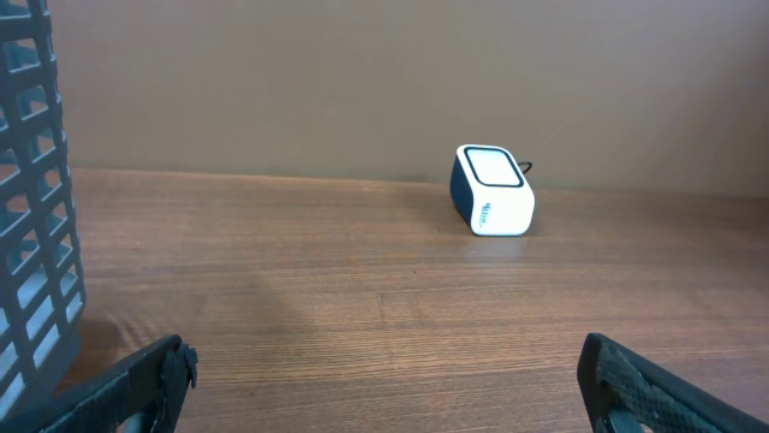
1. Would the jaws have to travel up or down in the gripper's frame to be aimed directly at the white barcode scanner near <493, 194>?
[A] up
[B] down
[B]
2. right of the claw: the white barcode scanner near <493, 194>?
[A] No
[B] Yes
[B]
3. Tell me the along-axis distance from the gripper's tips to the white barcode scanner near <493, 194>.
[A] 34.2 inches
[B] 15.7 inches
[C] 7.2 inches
[B]
